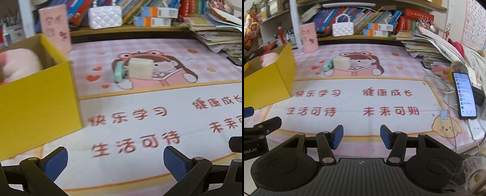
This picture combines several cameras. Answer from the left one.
Prompt: In this picture, how far from the camera is the yellow cardboard box at column 1, row 113? Tell me briefly.
Response: Looks like 0.192 metres.

Prompt: Depth of the pink plush toy at column 21, row 64 from the viewer? Tell me briefly.
Response: About 0.261 metres.

Prompt: I want to know how far the cream block at column 141, row 68 is from the camera. Tell me briefly.
Response: Close to 0.397 metres.

Prompt: Of the two, the pink cup at column 55, row 29 and the white quilted bag at column 104, row 17, which one is farther back? Tell me briefly.
Response: The white quilted bag.

Prompt: What is the distance between the camera and pixel column 145, row 78? Tell me briefly.
Response: 0.409 metres from the camera.

Prompt: distance from camera to pixel column 93, row 2? Tell me briefly.
Response: Roughly 0.612 metres from the viewpoint.

Prompt: How far is pixel column 106, row 117 from where the picture was taken? Tell me briefly.
Response: The depth is 0.309 metres.

